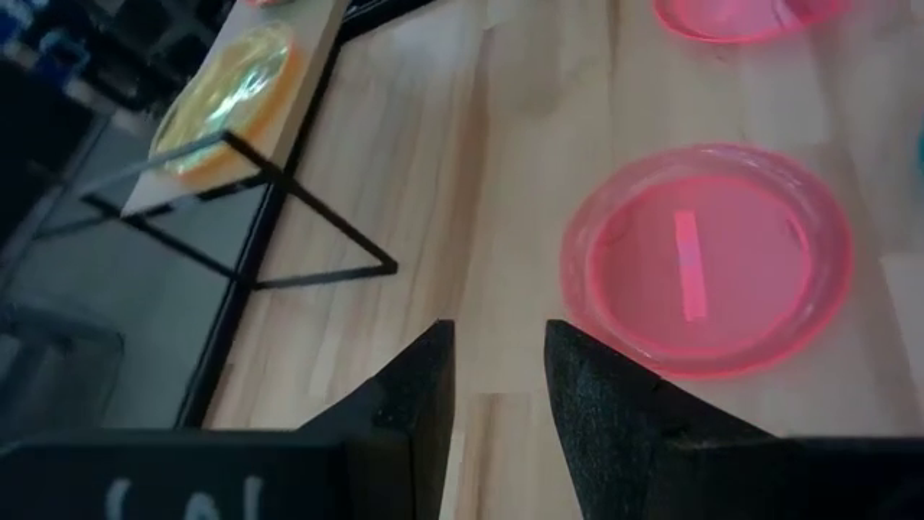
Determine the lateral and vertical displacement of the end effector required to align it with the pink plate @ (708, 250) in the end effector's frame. right: 14.0 centimetres / down: 3.5 centimetres
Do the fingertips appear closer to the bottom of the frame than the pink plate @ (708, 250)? yes
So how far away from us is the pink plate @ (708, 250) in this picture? 28.8 centimetres
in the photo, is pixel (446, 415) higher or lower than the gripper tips lower
